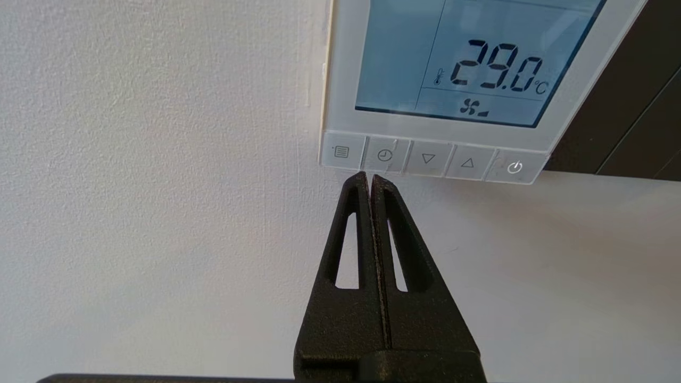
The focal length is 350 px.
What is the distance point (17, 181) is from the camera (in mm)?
148

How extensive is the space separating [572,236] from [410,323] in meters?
0.149

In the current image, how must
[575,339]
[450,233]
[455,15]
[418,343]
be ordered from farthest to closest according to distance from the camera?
[575,339] > [450,233] > [455,15] > [418,343]

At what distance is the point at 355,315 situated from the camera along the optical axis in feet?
0.251

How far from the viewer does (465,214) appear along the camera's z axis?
6.68 inches

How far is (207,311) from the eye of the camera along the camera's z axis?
222 millimetres

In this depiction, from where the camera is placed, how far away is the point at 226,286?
0.674ft

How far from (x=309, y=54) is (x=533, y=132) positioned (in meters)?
0.083

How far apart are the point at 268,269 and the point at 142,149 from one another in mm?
91

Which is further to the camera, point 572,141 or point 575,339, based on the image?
point 575,339

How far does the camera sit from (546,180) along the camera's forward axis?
0.510 ft

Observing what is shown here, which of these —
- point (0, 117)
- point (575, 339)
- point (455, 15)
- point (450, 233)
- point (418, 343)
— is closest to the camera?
point (418, 343)

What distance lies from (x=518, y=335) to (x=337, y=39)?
23.4 cm

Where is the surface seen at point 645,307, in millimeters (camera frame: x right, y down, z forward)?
(199, 73, 224)

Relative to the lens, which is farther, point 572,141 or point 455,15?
point 572,141

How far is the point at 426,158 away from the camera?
0.128 meters

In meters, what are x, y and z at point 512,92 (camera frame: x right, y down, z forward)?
(0.056, -0.034, 0.112)

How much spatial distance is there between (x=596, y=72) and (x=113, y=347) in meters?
0.314

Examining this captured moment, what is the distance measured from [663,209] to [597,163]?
0.206 ft

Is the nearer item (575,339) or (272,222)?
(272,222)

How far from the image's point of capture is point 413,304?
0.079m

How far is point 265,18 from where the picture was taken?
0.366ft

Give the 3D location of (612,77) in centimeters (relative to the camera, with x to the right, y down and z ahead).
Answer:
(9.2, -4.0, 11.5)
